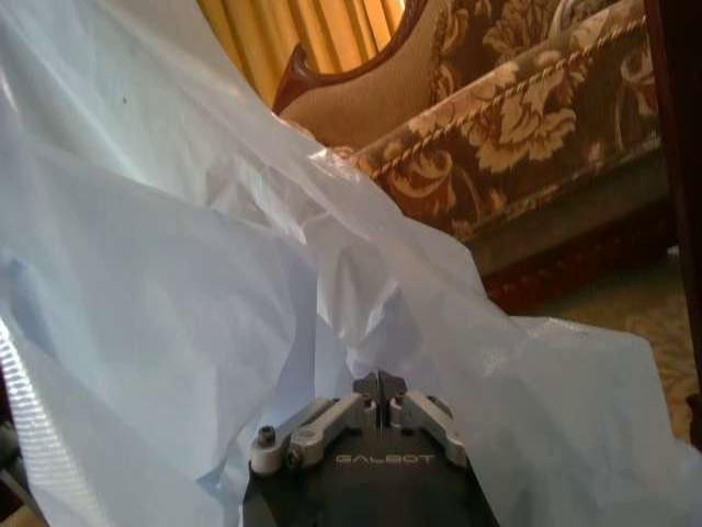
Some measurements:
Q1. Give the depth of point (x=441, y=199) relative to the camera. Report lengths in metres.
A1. 0.745 m

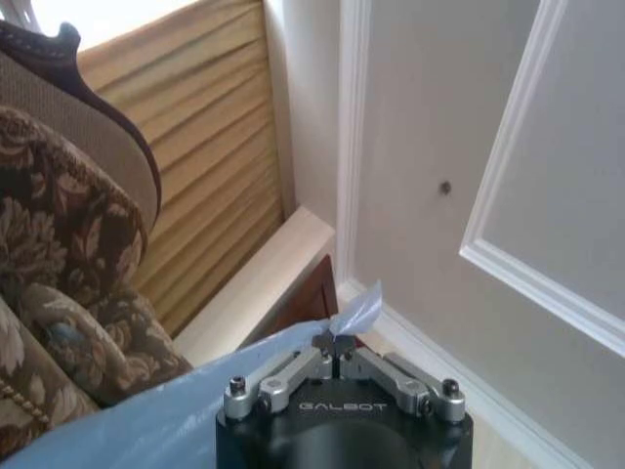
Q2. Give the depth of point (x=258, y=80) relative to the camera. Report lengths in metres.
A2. 2.761 m

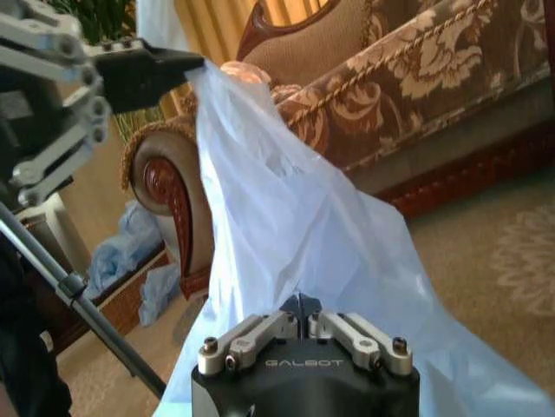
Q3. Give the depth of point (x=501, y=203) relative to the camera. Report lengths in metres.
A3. 0.829 m

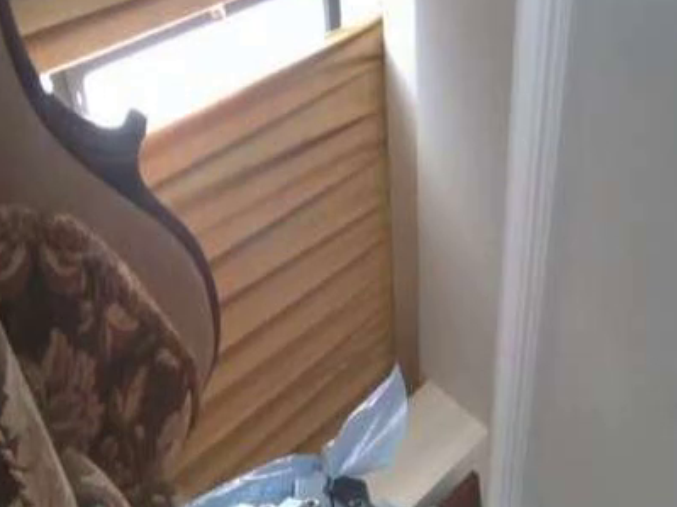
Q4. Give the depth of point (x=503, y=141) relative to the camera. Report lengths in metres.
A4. 2.444 m

